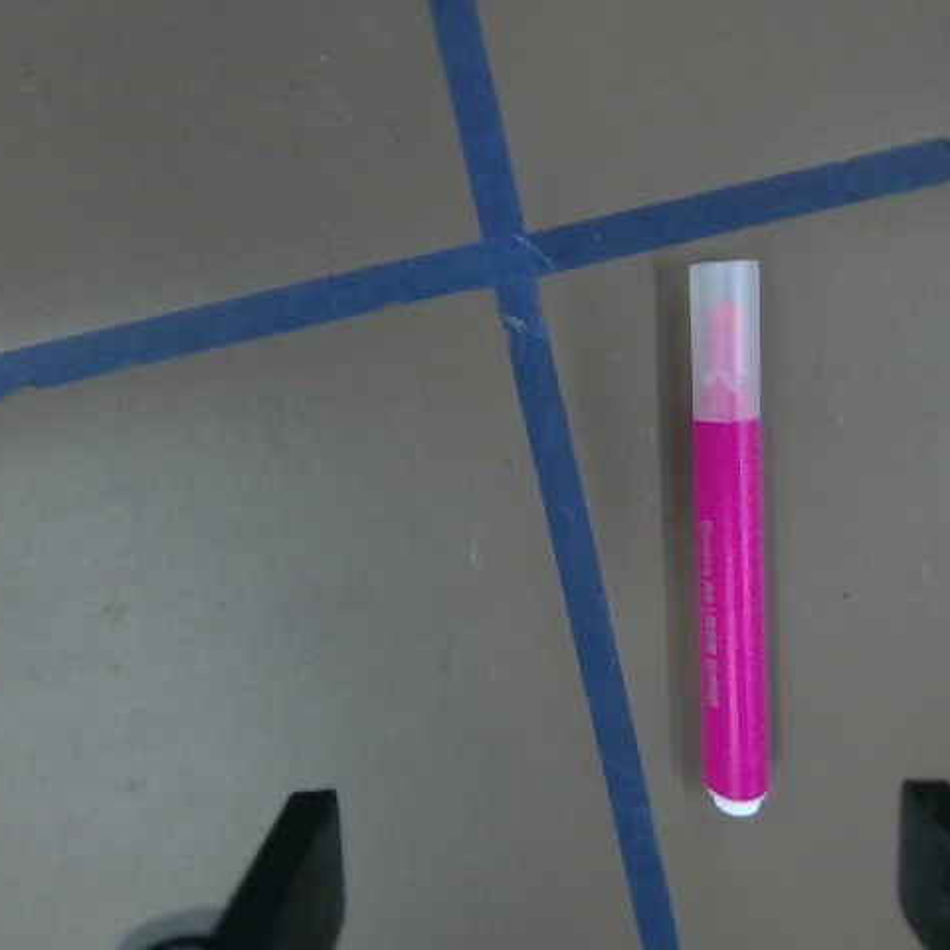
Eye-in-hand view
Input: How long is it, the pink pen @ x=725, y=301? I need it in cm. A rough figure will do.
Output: 13cm
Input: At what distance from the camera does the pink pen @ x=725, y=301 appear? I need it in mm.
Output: 204mm
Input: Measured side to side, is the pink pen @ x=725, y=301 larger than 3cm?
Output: no
